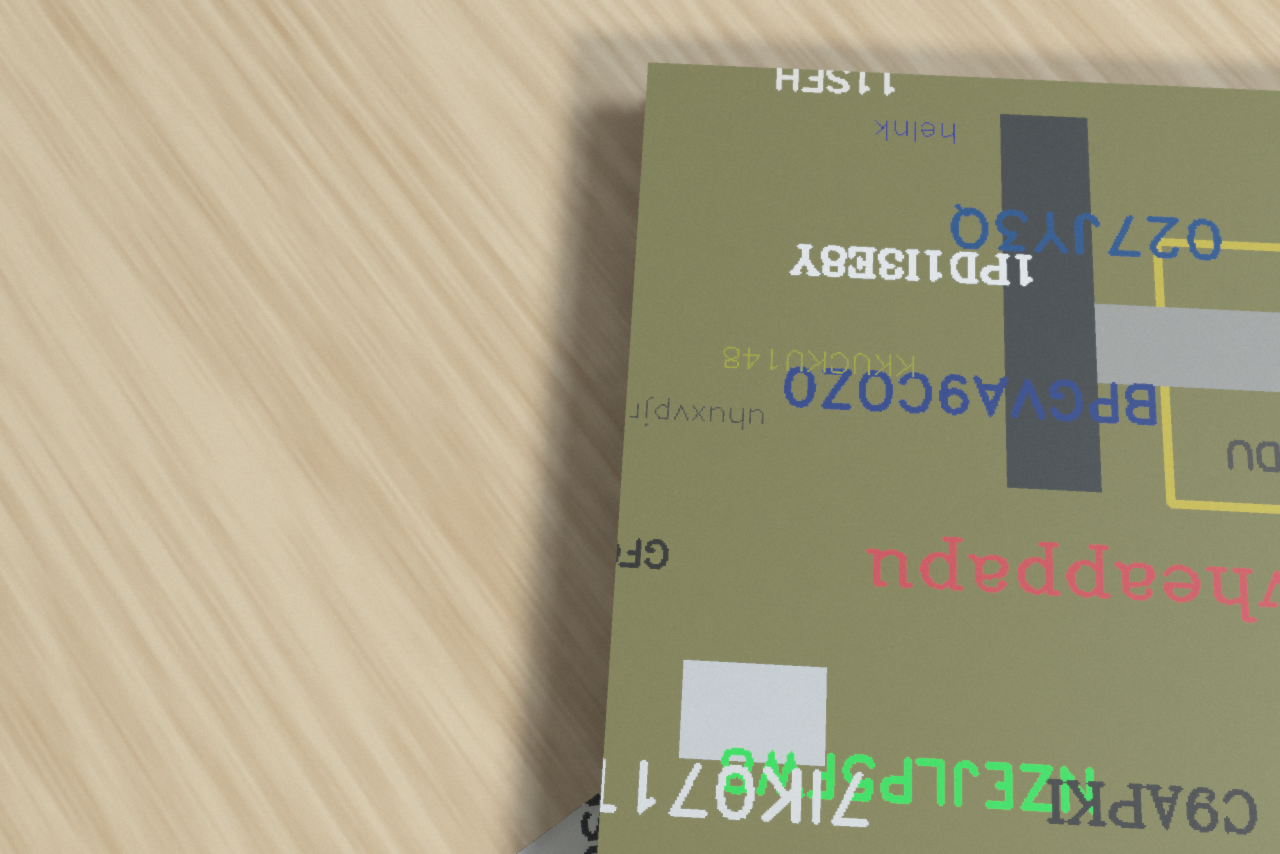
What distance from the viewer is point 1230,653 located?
0.873 ft

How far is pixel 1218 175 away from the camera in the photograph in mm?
295

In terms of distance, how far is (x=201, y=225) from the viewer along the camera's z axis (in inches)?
12.08

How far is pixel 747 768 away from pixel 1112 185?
0.12 meters

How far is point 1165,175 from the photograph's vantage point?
295 millimetres

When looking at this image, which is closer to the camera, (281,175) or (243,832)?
(243,832)

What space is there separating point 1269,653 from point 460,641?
0.419 feet

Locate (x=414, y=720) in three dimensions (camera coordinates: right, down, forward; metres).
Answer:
(-0.036, 0.047, 0.276)

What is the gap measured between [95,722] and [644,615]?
0.09 m

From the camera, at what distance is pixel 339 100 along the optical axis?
316 millimetres

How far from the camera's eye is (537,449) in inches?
11.48

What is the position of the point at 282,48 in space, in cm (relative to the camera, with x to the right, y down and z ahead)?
(-6.7, -7.0, 32.0)

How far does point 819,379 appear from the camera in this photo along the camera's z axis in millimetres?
283

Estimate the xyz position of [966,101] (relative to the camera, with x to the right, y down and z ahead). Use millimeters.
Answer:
(57, -57, 301)

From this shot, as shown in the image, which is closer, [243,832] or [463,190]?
[243,832]

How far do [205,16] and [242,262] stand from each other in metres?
0.05

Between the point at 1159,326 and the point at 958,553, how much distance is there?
5.3 cm

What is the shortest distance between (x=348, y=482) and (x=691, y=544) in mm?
60

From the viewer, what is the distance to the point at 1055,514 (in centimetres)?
27.4

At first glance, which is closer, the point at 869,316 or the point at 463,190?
the point at 869,316

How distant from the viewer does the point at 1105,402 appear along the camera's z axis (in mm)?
281
